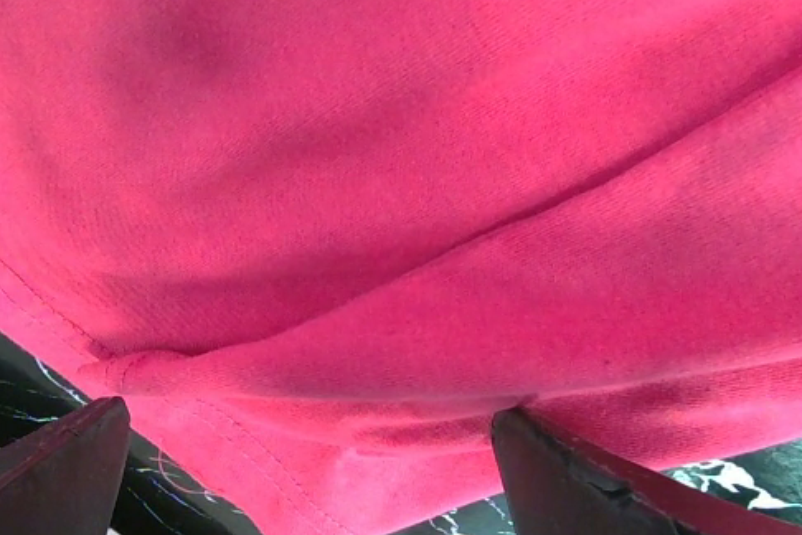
### Is the pinkish-red t-shirt near column 334, row 180 less than 1.1 inches away from the gripper tips or not?
No

